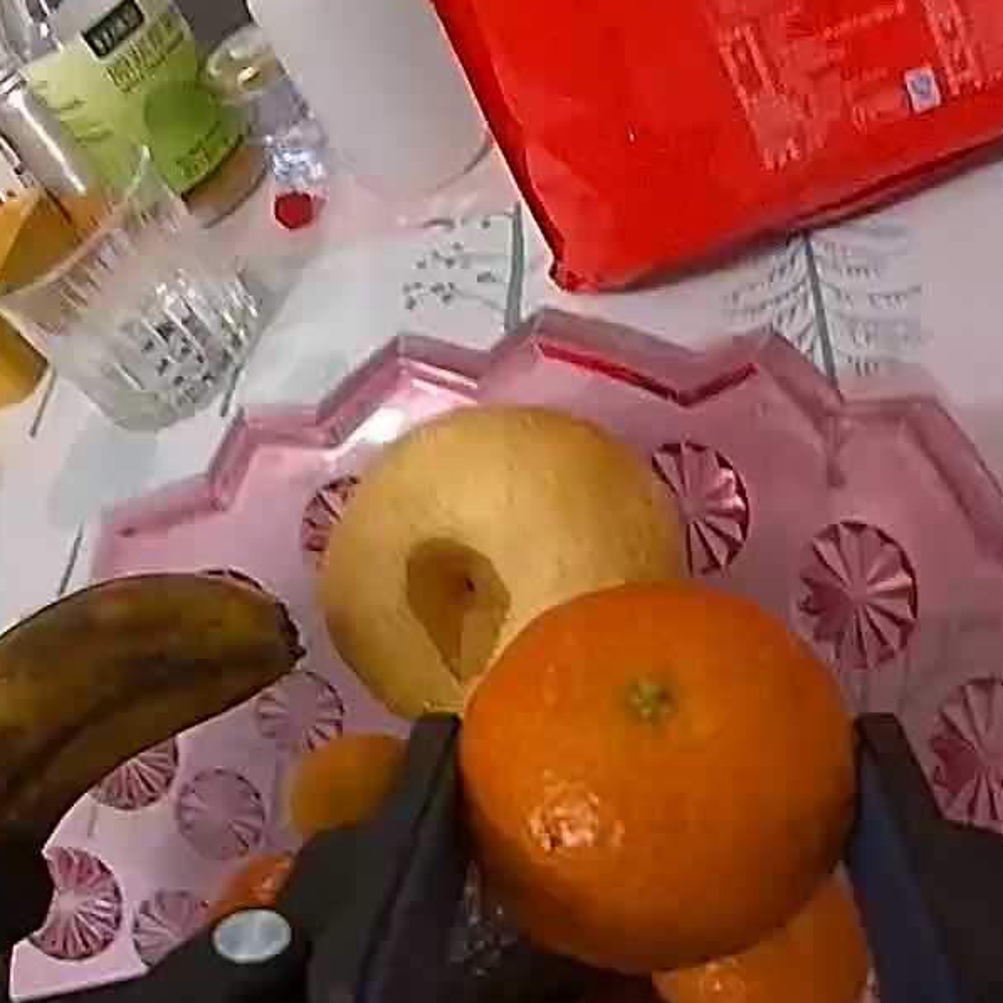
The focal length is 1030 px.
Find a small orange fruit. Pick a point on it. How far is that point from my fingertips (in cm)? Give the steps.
Where the fingertips would meet: pixel (663, 753), depth ~ 12.9 cm
Small orange fruit: pixel (656, 758), depth ~ 10.3 cm
Ahead = object depth - fingertip depth = 10.3 - 12.9 = -2.6 cm
Right of the fingertips ~ -0.1 cm
Down from the fingertips ~ -0.7 cm
Total distance = sqrt(ahead**2 + right**2 + down**2) = sqrt((-2.6)**2 + (-0.1)**2 + (-0.7)**2) = 2.7 cm
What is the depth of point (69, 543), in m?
0.346
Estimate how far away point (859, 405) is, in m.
0.195
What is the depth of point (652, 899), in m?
0.100
